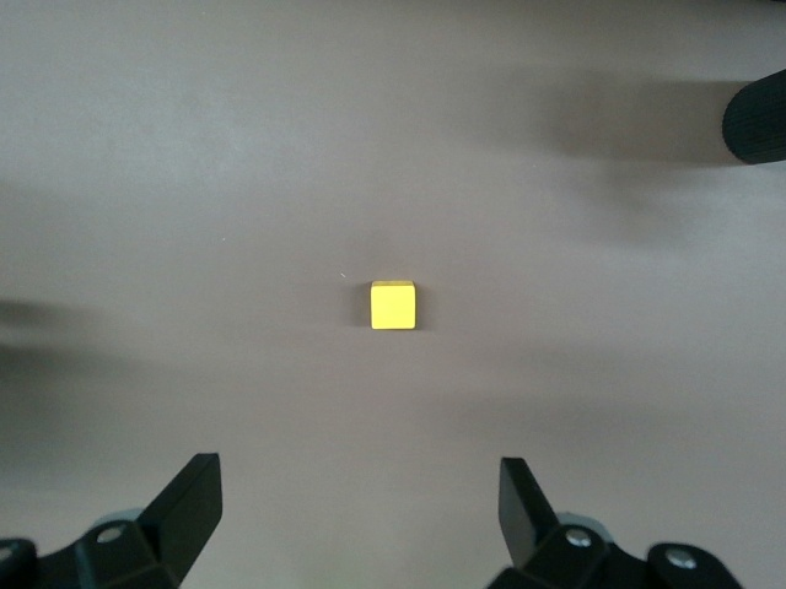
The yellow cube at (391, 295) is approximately 0.050m in width.
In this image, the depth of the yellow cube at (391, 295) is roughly 0.537m.
